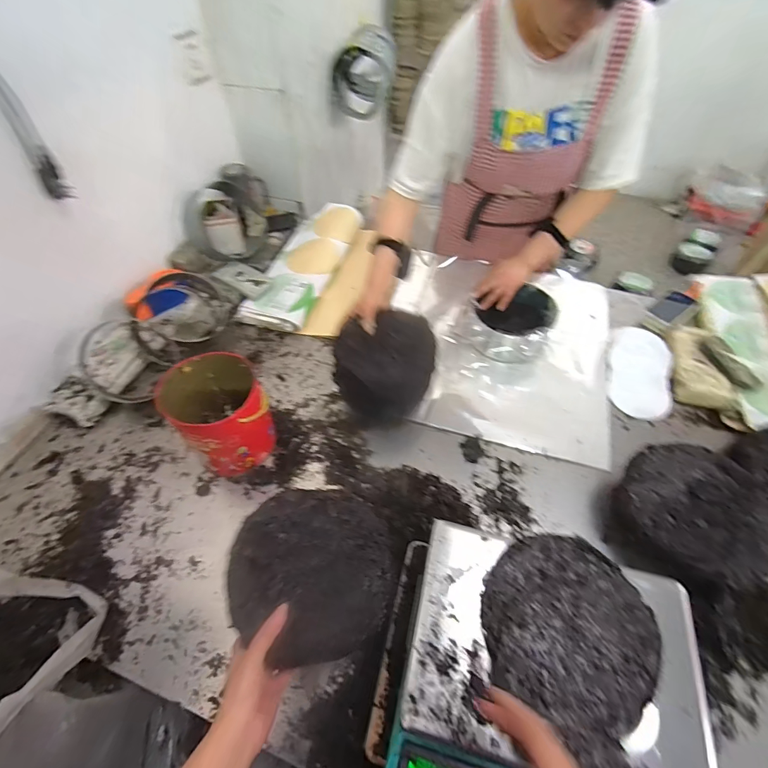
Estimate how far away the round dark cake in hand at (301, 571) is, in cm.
49.2
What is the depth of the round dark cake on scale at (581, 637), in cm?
47.0
